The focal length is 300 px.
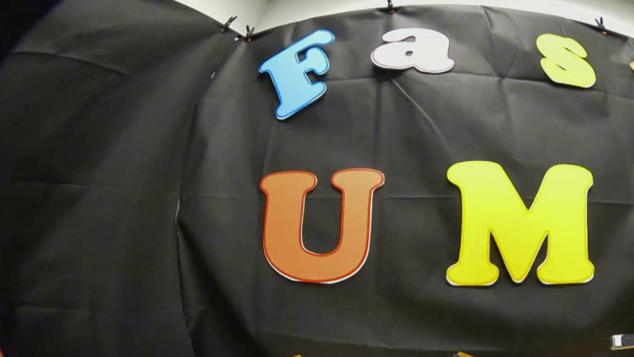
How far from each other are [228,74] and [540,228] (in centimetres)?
112.1

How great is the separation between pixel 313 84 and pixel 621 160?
2.846ft

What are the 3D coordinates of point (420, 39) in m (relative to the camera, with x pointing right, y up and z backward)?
(0.280, 0.515, -0.780)

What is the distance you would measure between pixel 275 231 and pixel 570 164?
2.307 ft

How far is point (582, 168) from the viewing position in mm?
435

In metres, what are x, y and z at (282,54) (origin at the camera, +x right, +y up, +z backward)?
(-0.149, 0.517, -0.970)

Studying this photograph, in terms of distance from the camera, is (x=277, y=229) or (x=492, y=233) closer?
(x=492, y=233)

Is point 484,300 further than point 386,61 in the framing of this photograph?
No

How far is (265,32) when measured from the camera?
1093 mm

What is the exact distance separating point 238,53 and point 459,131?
0.94 metres

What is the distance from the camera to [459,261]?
0.48 metres

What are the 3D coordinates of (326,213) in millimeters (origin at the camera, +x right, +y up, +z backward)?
(20, -90, -649)

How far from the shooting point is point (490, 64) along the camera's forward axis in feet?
2.15

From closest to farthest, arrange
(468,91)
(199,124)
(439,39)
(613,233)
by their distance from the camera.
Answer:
(613,233), (468,91), (439,39), (199,124)

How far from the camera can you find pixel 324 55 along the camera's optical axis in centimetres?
88.4

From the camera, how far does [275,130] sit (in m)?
0.82

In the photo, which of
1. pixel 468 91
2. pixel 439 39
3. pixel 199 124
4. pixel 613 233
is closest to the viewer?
pixel 613 233

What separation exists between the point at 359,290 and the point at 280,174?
1.219 ft

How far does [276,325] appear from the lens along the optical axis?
0.59 m

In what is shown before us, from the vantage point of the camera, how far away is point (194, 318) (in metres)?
0.67

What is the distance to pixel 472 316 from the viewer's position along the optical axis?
433 millimetres

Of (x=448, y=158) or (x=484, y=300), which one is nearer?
(x=484, y=300)

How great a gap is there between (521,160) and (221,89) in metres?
0.96
